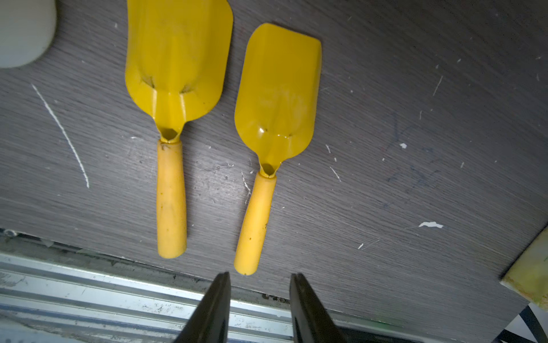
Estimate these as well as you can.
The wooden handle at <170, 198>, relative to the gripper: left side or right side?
left

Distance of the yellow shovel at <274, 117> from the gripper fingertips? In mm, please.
around 97 mm

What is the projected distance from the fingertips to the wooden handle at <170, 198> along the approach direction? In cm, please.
around 6.1 cm

